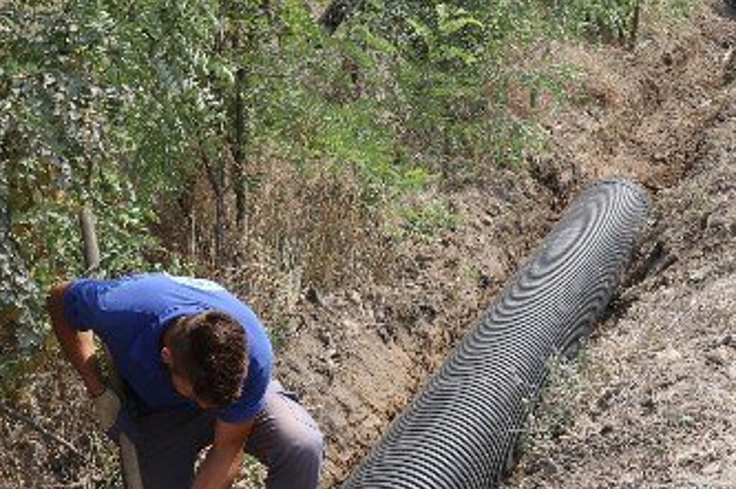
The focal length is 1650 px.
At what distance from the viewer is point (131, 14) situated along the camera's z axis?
15.7ft

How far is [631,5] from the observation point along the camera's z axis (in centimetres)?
1222

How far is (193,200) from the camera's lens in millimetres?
6423

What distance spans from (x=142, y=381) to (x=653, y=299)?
3.38 metres

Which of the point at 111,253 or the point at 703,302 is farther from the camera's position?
the point at 703,302

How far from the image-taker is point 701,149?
10.5 meters

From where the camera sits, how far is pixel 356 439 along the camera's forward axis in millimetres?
6657

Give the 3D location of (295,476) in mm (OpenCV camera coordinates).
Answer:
(-209, 668, 4785)

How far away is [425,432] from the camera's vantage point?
6012 millimetres

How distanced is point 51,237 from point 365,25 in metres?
2.58

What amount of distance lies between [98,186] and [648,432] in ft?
6.80

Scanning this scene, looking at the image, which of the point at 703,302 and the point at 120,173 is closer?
the point at 120,173

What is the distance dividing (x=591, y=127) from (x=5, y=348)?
6.58 m

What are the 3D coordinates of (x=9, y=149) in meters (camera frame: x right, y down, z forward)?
(-1.00, -0.27, 4.66)

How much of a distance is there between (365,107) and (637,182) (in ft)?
13.2

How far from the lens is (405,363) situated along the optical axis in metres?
7.37

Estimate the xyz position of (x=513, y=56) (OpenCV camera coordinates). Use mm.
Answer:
(882, -1136, 9912)

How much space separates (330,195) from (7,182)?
2.73m

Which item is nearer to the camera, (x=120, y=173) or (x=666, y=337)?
(x=120, y=173)

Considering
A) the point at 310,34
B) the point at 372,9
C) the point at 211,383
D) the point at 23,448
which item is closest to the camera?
the point at 211,383

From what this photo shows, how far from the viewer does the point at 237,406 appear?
4.54 meters

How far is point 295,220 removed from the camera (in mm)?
7012

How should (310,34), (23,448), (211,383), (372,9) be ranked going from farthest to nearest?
(372,9) → (310,34) → (23,448) → (211,383)
